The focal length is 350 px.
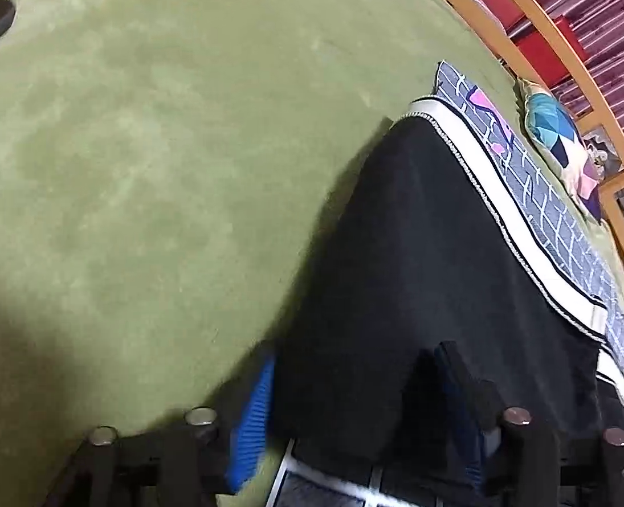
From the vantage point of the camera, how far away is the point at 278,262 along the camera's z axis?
0.133m

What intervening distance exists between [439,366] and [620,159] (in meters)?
1.273

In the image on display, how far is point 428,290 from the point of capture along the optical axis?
144mm

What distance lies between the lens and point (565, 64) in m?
0.729

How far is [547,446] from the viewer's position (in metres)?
0.055

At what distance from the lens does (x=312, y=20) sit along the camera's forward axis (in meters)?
0.262

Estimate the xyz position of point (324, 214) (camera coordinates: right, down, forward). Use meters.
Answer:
(0.006, -0.018, 0.161)

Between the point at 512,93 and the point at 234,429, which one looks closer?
the point at 234,429

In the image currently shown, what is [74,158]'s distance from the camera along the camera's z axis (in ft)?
0.315

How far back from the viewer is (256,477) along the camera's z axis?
0.090 meters

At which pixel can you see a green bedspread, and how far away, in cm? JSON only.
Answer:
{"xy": [137, 148], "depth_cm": 11.4}

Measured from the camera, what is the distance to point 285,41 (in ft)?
0.705

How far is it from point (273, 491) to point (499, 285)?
0.177 meters

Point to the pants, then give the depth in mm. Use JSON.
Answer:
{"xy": [422, 262], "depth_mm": 150}

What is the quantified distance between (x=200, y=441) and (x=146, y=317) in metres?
0.041

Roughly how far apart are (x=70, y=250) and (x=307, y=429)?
89 millimetres

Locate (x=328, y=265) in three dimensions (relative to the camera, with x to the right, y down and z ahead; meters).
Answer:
(0.006, 0.005, 0.136)

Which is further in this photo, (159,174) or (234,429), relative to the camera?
(159,174)

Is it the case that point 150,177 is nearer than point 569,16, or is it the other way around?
point 150,177
